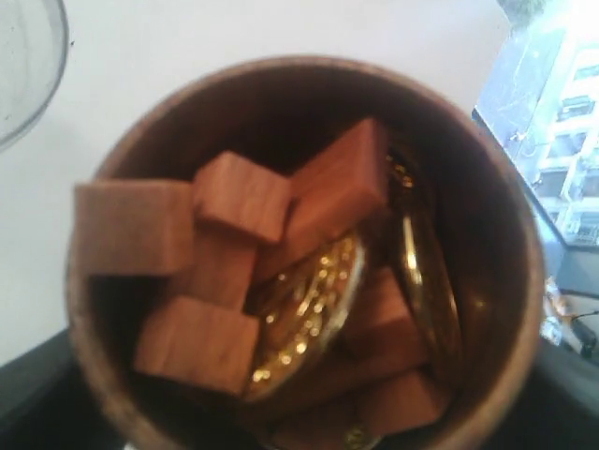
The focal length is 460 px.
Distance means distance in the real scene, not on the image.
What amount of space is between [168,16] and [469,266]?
0.304m

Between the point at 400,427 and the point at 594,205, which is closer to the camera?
the point at 400,427

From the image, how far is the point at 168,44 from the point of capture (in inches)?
12.70

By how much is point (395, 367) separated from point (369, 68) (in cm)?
5.1

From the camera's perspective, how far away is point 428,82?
1.584 feet

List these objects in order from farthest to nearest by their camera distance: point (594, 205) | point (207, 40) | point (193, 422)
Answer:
1. point (594, 205)
2. point (207, 40)
3. point (193, 422)

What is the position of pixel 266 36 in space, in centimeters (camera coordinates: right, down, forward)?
(-2.5, -13.4, 36.9)

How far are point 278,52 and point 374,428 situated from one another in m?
0.350

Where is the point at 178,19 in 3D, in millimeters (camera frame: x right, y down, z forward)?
(-84, -131, 327)

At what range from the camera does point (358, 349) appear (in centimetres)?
7.4

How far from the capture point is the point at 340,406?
6.8cm

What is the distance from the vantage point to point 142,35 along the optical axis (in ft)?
1.025

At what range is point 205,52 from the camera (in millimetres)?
338

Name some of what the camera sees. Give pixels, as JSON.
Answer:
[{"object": "wooden cup", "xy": [473, 187]}]

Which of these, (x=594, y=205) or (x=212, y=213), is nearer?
(x=212, y=213)

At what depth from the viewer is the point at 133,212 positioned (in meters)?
0.064

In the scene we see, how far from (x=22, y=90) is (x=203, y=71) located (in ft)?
0.678

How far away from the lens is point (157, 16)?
1.046ft
